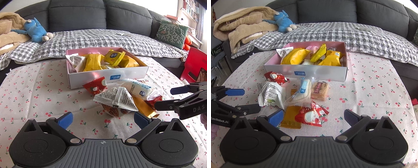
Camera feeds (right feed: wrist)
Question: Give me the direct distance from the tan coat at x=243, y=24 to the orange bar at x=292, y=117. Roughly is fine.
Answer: Looks like 101 centimetres.

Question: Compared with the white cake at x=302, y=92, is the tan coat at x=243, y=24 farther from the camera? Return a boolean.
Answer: True

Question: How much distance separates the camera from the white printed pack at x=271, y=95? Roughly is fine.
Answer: About 19 centimetres from the camera.

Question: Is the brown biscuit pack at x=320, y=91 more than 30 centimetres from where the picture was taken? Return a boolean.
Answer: False

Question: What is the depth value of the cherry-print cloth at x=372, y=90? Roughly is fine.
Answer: The cherry-print cloth at x=372, y=90 sits about 22 centimetres away.

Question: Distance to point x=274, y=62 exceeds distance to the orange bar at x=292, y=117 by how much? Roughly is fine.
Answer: Just about 15 centimetres.

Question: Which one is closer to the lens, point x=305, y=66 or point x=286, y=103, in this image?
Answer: Going with point x=286, y=103.

